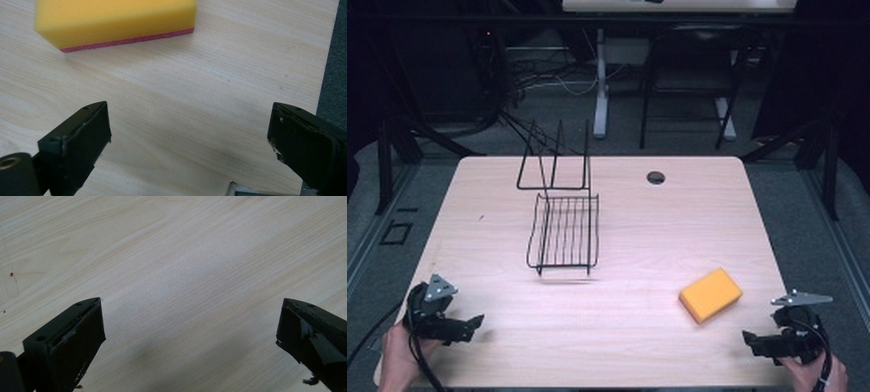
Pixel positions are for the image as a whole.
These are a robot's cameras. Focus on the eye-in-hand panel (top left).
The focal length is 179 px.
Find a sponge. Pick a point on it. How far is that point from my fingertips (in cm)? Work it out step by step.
Where the fingertips would meet: pixel (187, 108), depth ≈ 11.2 cm
Sponge: pixel (114, 20), depth ≈ 11.7 cm
Ahead = object depth - fingertip depth = 11.7 - 11.2 = 0.5 cm
Right of the fingertips ≈ -4.8 cm
Down from the fingertips ≈ -5.7 cm
Distance = √(ahead² + right² + down²) = √(0.5² + (-4.8)² + (-5.7)²) = 7.5 cm
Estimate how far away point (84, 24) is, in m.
0.116
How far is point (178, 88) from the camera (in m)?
0.136
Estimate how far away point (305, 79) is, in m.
0.134
